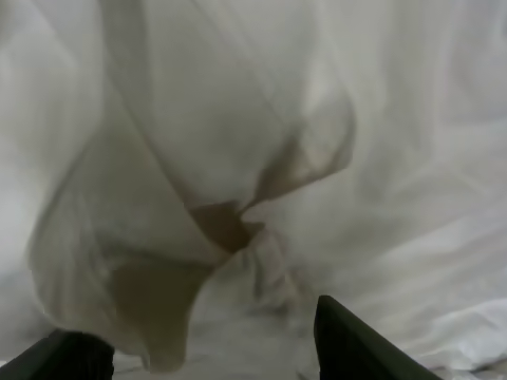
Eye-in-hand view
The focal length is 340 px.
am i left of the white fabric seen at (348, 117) Yes.
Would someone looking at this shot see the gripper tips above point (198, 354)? Yes.
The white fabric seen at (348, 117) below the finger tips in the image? No.
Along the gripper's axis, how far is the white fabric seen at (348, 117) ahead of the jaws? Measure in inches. 1.6
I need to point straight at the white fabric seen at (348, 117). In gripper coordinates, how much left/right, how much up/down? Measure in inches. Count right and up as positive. 1.7, 1.7
